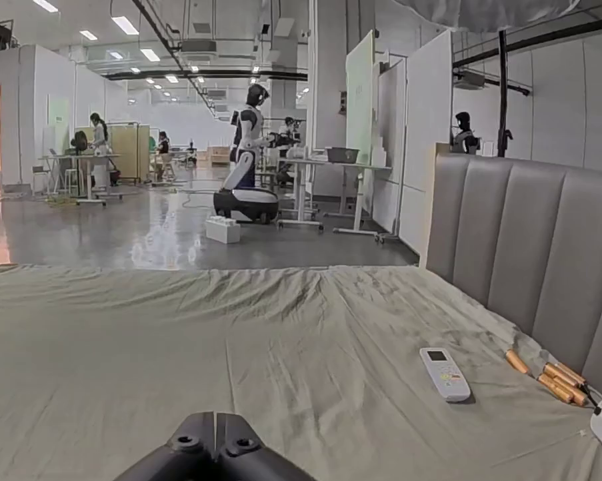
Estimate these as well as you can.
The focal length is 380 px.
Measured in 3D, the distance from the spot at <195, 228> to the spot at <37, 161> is 434 cm.
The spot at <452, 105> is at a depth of 248 cm.
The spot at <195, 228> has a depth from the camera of 384 cm.
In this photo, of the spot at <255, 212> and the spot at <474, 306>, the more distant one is the spot at <255, 212>.
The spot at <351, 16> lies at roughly 556 cm from the camera.
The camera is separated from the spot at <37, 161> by 567 cm.
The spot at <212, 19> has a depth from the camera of 671 cm.
